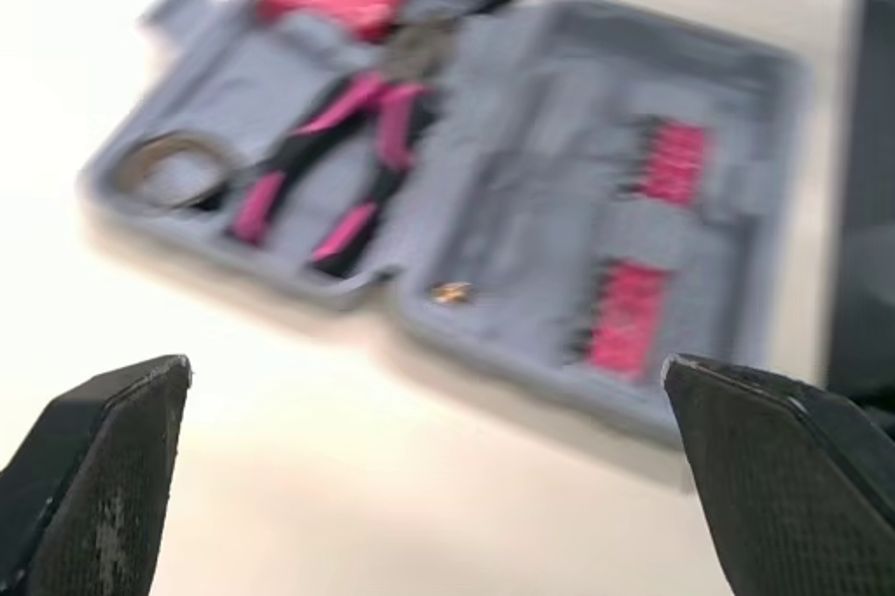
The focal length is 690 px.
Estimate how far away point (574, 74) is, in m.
0.296
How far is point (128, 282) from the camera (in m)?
0.249
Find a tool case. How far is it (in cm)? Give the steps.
Location: (579, 231)
Edges: (145, 16), (774, 270)
Span in the image = √((774 − 145)² + (270 − 16)²) = 678 px
True span ≈ 27.0 cm
Distance from the camera = focal length × true span ÷ span in the image = 690 × 27.0 ÷ 678 = 27.5 cm
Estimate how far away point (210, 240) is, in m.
0.245
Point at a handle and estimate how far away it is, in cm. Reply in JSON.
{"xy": [404, 116], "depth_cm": 27.4}
